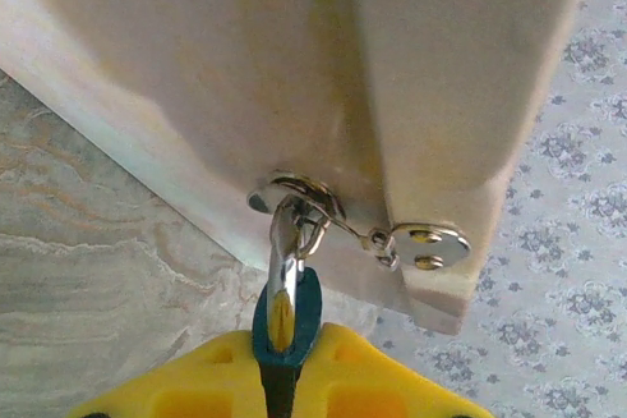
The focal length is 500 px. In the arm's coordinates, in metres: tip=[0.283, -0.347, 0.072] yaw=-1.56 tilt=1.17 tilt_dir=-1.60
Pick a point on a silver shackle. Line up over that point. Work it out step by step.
Silver shackle: pixel (289, 257)
Where the gripper would land: (53, 285)
Gap right in the image ≈ 0.002 m
Gap up in the image ≈ 0.023 m
Image right, in the arm's axes = (cos(yaw), sin(yaw)) = (cos(-1.56), sin(-1.56)) = (0.011, -1.000)
Image up, in the arm's axes = (-sin(yaw), cos(yaw)) = (1.000, 0.011)
Move = gap right · image right + gap up · image up = 0.002 · (0.011, -1.000) + 0.023 · (1.000, 0.011) = (0.023, -0.002) m
Goal = tip + move = (0.283, -0.347) + (0.023, -0.002) = (0.306, -0.349) m
Length of the move = √(0.023² + (-0.002)²) = 0.023 m
Lined up to begin with (within 0.02 m)? 0.023 ≥ 0.02, so no
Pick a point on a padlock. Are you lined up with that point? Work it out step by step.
Padlock: pixel (289, 325)
Where the gripper would land: (53, 285)
Gap right in the image ≈ -0.004 m
Gap up in the image ≈ 0.015 m, after correcting for the viewing angle (in raw pixels, the point is below the landing spot)
Image right, in the arm's axes = (cos(yaw), sin(yaw)) = (cos(-1.56), sin(-1.56)) = (0.011, -1.000)
Image up, in the arm's axes = (-sin(yaw), cos(yaw)) = (1.000, 0.011)
Move = gap right · image right + gap up · image up = -0.004 · (0.011, -1.000) + 0.015 · (1.000, 0.011) = (0.015, 0.004) m
Goal = tip + move = (0.283, -0.347) + (0.015, 0.004) = (0.298, -0.343) m
Length of the move = √(0.015² + 0.004²) = 0.016 m
Lined up (within 0.02 m)? 0.016 < 0.02, so yes
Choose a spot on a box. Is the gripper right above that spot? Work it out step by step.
Box: pixel (240, 21)
Where the gripper would land: (53, 285)
Gap right in the image ≈ -0.001 m
Gap up in the image ≈ 0.062 m
Image right, in the arm's axes = (cos(yaw), sin(yaw)) = (cos(-1.56), sin(-1.56)) = (0.011, -1.000)
Image up, in the arm's axes = (-sin(yaw), cos(yaw)) = (1.000, 0.011)
Move = gap right · image right + gap up · image up = -0.001 · (0.011, -1.000) + 0.062 · (1.000, 0.011) = (0.062, 0.002) m
Goal = tip + move = (0.283, -0.347) + (0.062, 0.002) = (0.345, -0.345) m
Length of the move = √(0.062² + 0.002²) = 0.062 m
Lined up (within 0.02 m)? 0.062 ≥ 0.02, so no
